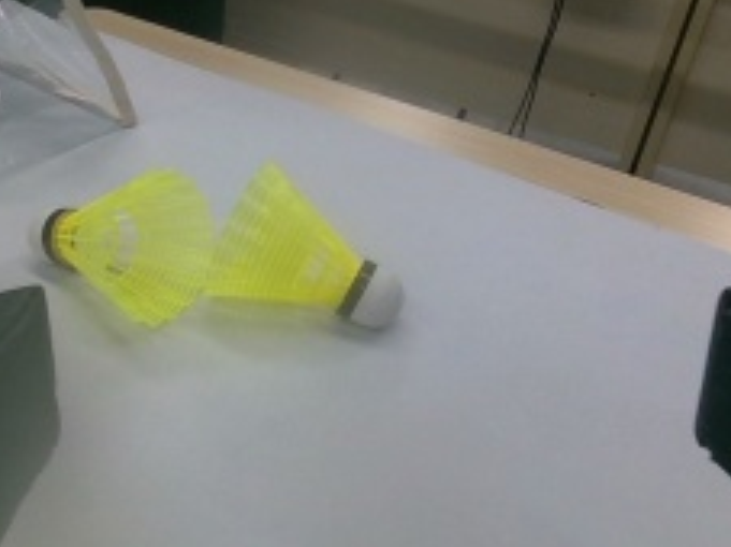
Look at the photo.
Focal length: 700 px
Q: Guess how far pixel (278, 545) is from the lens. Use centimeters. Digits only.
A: 21.5
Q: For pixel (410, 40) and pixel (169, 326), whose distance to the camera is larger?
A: pixel (410, 40)
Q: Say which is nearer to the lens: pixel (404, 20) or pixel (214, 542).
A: pixel (214, 542)
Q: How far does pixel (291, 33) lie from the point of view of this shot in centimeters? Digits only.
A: 169.1
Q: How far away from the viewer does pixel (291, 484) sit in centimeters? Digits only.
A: 23.4
